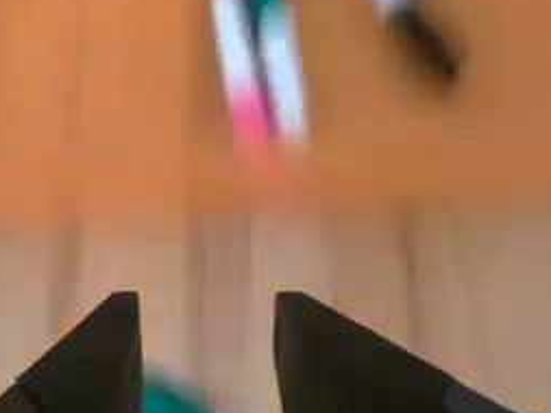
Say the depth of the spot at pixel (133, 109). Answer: about 27.0 centimeters
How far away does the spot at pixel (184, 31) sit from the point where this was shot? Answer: about 28.2 centimeters
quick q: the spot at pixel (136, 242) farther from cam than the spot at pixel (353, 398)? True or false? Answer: true
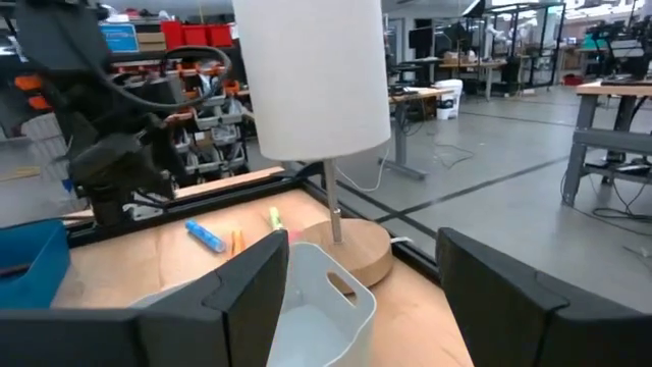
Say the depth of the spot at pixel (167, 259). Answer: about 50.3 centimeters
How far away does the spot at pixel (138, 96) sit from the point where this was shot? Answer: about 36.9 centimeters
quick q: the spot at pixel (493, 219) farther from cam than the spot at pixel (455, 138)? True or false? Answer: false
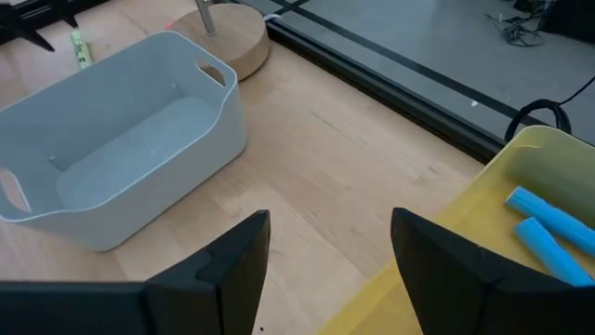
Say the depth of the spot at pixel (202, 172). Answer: about 27.5 centimeters
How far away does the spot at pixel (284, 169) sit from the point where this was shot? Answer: about 29.2 centimeters
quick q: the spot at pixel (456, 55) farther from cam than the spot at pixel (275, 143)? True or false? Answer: true
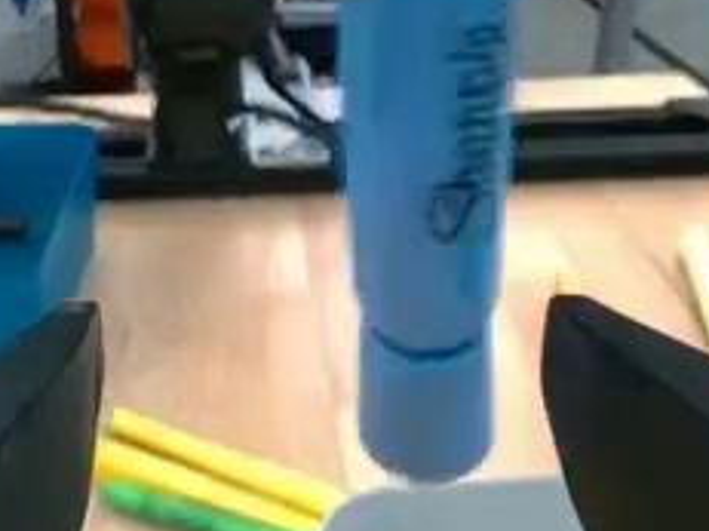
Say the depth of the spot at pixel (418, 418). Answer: about 11.9 centimeters
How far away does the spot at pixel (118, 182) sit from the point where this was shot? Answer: about 59.8 centimeters
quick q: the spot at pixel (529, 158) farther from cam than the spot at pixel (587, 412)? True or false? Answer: true
